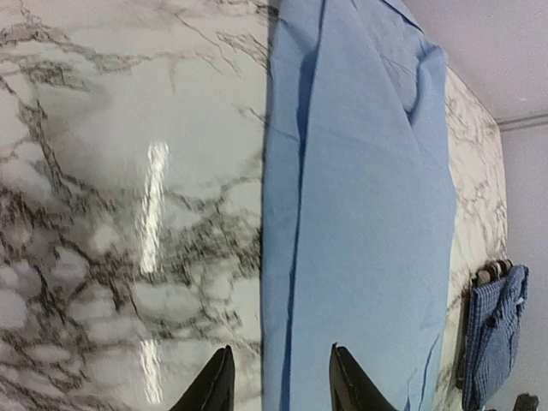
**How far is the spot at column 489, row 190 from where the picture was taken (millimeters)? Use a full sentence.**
The range from the camera to the spot at column 489, row 190 is 454 millimeters.

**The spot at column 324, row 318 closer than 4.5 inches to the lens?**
No.

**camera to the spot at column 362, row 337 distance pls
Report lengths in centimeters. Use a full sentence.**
The distance between the lens and the spot at column 362, row 337 is 21.8 centimeters.

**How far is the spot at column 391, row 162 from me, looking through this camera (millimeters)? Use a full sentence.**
Measured from the camera, the spot at column 391, row 162 is 230 millimeters away.

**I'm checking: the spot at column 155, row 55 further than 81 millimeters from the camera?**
Yes.

